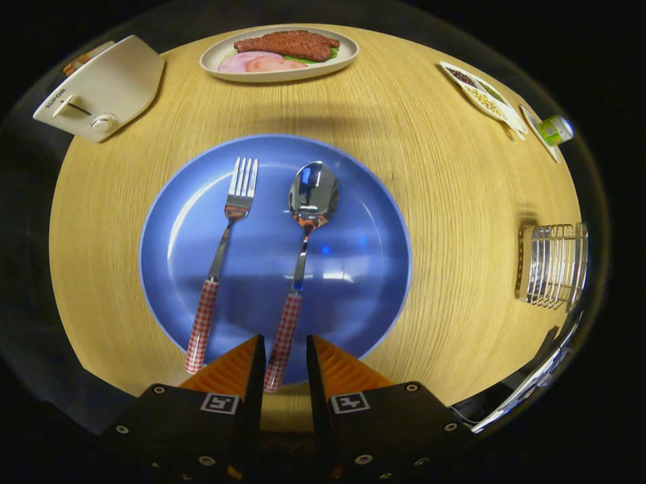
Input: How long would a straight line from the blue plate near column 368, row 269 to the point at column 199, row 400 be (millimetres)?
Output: 144 mm or so.
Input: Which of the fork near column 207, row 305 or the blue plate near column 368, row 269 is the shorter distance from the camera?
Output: Pretty sure it's the fork.
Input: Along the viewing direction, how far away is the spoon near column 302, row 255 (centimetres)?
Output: It's roughly 16.4 cm from the lens.
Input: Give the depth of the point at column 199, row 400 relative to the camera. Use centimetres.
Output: 5.2 cm, roughly.
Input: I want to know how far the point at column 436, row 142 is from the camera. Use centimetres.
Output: It's 18.4 cm away.
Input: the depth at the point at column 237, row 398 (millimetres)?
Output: I'd say 59 mm.
